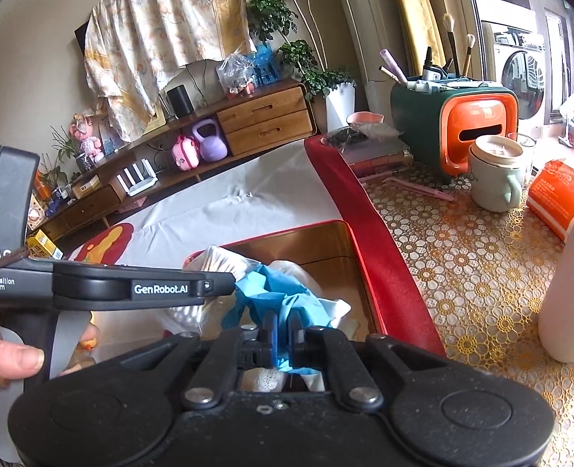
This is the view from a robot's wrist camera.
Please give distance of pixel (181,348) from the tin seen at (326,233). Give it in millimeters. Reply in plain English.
The straight-line distance between pixel (181,348) and the tin seen at (326,233) is 214 millimetres.
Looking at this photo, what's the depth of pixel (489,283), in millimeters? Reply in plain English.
Along the camera's viewing axis, pixel (489,283) is 227 millimetres out.
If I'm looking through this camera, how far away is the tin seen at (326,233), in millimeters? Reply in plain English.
Along the camera's viewing axis, the tin seen at (326,233) is 279 millimetres out.
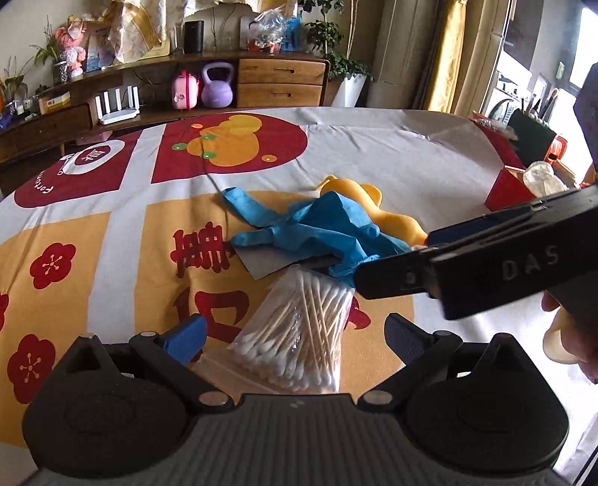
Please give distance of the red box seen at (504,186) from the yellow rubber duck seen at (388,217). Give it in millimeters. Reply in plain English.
The straight-line distance between the red box seen at (504,186) and the yellow rubber duck seen at (388,217) is 212 millimetres.
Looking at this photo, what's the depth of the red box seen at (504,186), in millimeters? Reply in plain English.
Along the camera's viewing axis, the red box seen at (504,186) is 288 millimetres out.
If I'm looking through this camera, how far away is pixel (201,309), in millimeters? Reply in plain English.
Along the camera's viewing axis, pixel (201,309) is 165 millimetres out.
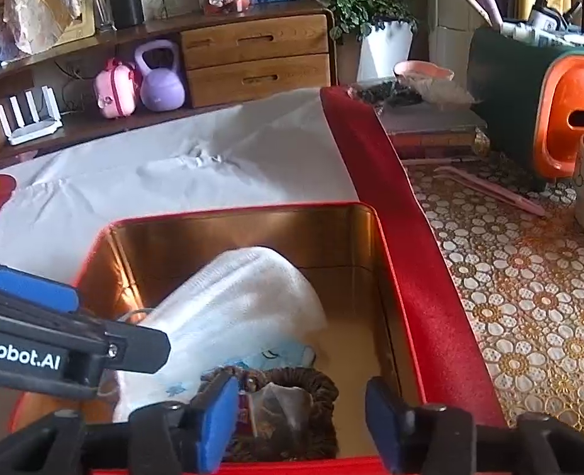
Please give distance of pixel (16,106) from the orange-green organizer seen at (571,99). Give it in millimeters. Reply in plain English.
The straight-line distance between pixel (16,106) and the orange-green organizer seen at (571,99) is 1893 millimetres.
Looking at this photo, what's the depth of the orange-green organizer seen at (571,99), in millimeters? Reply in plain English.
Along the camera's viewing axis, the orange-green organizer seen at (571,99) is 337 millimetres out.
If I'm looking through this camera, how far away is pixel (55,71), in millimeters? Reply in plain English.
Along the camera's viewing axis, pixel (55,71) is 1660 millimetres out.
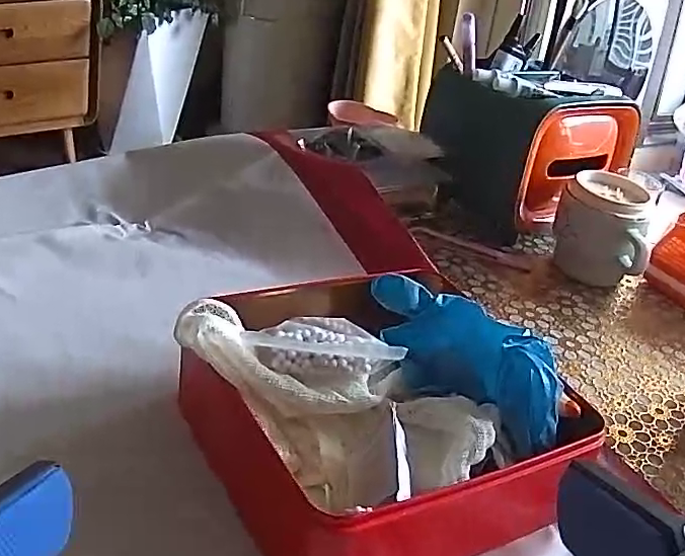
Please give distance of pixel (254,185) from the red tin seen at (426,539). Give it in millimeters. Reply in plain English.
The straight-line distance between pixel (254,185) and the red tin seen at (426,539) is 362 millimetres.
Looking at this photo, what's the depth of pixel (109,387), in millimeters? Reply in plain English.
Along the camera's viewing axis, pixel (109,387) is 434 millimetres out.
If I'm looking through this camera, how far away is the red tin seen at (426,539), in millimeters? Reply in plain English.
Along the camera's viewing axis, the red tin seen at (426,539) is 325 millimetres out.
